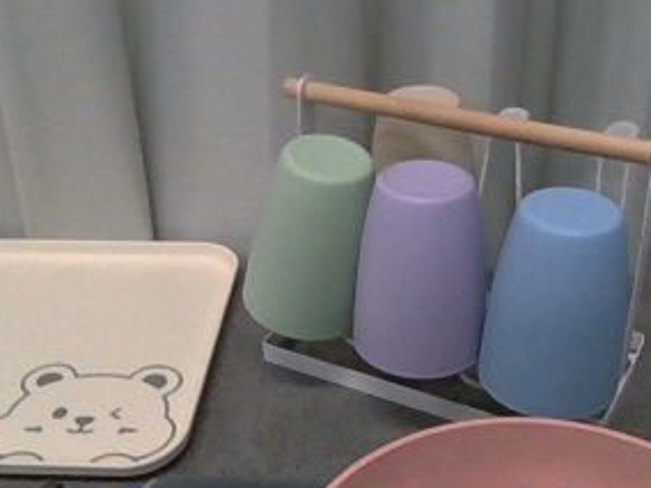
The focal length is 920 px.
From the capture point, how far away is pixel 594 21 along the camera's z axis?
0.68 metres

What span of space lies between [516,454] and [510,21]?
35.9cm

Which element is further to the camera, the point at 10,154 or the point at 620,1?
the point at 10,154

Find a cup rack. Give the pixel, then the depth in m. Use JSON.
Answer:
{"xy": [537, 131], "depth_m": 0.532}

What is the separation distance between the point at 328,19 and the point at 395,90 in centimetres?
8.0

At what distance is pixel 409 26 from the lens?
677mm

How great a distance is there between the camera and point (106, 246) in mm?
754

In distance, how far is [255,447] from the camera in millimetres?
549

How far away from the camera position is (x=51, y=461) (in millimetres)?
531

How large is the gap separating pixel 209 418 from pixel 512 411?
189 mm

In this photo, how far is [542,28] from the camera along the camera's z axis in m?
0.69

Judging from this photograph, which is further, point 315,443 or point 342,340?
point 342,340

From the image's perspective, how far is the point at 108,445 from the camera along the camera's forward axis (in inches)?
21.41

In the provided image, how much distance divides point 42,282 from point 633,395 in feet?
1.47

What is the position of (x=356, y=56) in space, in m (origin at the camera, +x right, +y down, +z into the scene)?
(0.023, -0.136, 0.675)

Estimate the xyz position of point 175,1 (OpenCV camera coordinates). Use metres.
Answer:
(-0.106, -0.171, 0.660)

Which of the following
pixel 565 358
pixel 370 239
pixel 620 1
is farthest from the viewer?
pixel 620 1

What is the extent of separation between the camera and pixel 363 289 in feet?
1.70
